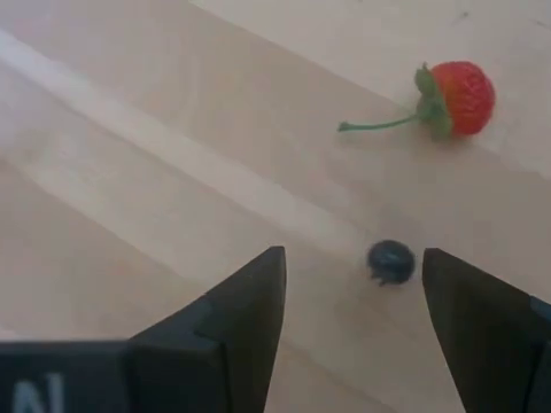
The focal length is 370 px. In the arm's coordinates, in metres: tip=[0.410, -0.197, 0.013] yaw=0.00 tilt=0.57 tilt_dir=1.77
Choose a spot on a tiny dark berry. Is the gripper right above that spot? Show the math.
Tiny dark berry: at (392, 263)
Where the gripper would land: (362, 270)
Gap right in the picture ≈ 0.010 m
Gap up in the picture ≈ 0.002 m
Picture right, in the arm's axes = (cos(yaw), sin(yaw)) = (cos(0.00), sin(0.00)) = (1.000, 0.000)
Picture up, in the arm's axes = (-sin(yaw), cos(yaw)) = (0.000, 1.000)
Move = gap right * picture right + gap up * picture up = 0.010 * (1.000, 0.000) + 0.002 * (0.000, 1.000) = (0.010, 0.002) m
Target = tip + move = (0.410, -0.197) + (0.010, 0.002) = (0.420, -0.195) m
Distance to move = sqrt(0.010^2 + 0.002^2) = 0.010 m
Lined up (within 0.02 m)? 0.010 < 0.02, so yes
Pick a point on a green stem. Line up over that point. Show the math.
Green stem: at (385, 124)
Where the gripper would land: (362, 270)
Gap right in the picture ≈ 0.009 m
Gap up in the picture ≈ 0.053 m
Picture right, in the arm's axes = (cos(yaw), sin(yaw)) = (cos(0.00), sin(0.00)) = (1.000, 0.000)
Picture up, in the arm's axes = (-sin(yaw), cos(yaw)) = (0.000, 1.000)
Move = gap right * picture right + gap up * picture up = 0.009 * (1.000, 0.000) + 0.053 * (0.000, 1.000) = (0.009, 0.053) m
Target = tip + move = (0.410, -0.197) + (0.009, 0.053) = (0.419, -0.144) m
Distance to move = sqrt(0.009^2 + 0.053^2) = 0.054 m
Lined up before the move (within 0.02 m)? 0.054 >= 0.02, so no
